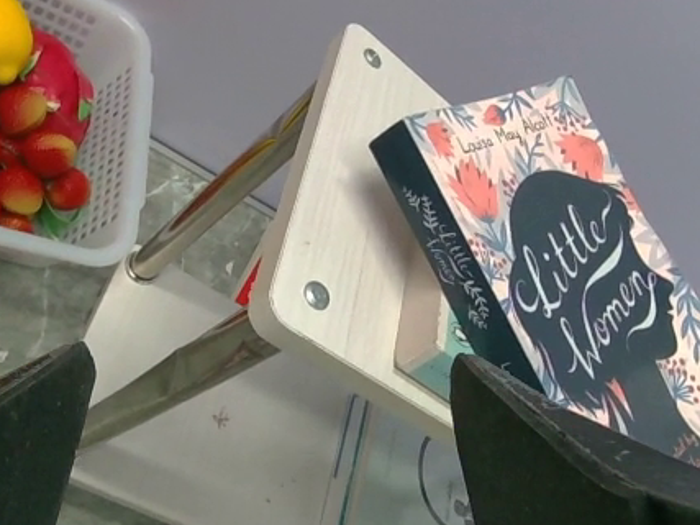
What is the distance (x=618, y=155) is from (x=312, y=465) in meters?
0.41

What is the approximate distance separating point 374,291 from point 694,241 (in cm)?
57.5

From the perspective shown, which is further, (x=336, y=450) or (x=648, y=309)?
(x=336, y=450)

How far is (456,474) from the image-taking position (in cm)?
62.0

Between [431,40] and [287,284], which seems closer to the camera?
[287,284]

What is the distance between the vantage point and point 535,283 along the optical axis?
0.27m

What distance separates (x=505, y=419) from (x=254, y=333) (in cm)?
16.4

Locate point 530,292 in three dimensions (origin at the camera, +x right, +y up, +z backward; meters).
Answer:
(0.072, -0.013, -0.266)

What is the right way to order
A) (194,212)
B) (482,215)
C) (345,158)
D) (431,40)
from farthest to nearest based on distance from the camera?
(431,40) > (194,212) > (345,158) > (482,215)

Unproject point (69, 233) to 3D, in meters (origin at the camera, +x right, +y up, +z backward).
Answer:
(-0.240, 0.025, -0.531)

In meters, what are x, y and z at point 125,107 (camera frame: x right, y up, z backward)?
(-0.200, 0.138, -0.559)

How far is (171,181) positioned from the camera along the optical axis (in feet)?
2.22

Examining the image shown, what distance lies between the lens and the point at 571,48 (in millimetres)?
553

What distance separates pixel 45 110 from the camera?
0.48m

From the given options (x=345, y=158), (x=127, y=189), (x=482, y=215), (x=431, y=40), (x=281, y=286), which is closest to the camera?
(x=281, y=286)

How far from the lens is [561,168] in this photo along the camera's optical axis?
0.31 meters

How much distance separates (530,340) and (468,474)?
0.419 feet

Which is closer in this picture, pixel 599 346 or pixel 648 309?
pixel 599 346

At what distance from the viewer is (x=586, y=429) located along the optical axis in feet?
0.33

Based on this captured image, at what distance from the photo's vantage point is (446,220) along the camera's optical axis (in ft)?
0.84

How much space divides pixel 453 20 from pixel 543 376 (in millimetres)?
380

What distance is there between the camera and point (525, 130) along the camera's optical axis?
0.31 m

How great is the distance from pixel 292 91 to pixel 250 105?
0.167 ft
